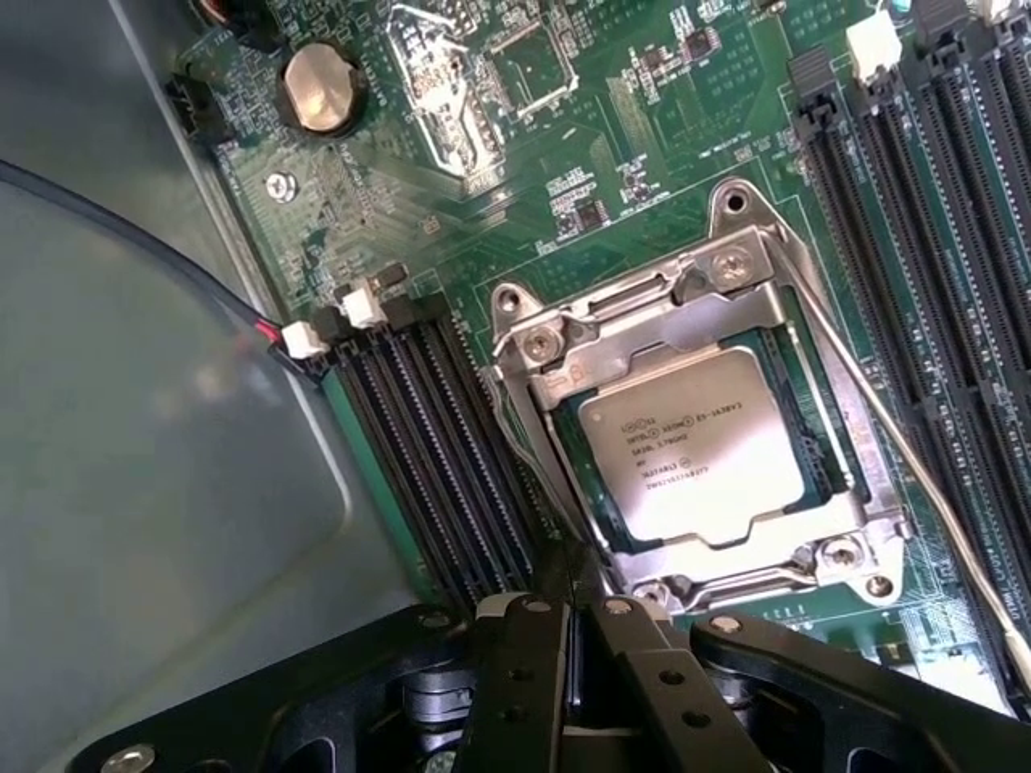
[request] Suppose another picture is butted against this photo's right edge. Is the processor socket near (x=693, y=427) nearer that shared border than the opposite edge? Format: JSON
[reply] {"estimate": "yes"}
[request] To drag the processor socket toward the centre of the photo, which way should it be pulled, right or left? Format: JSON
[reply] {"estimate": "left"}
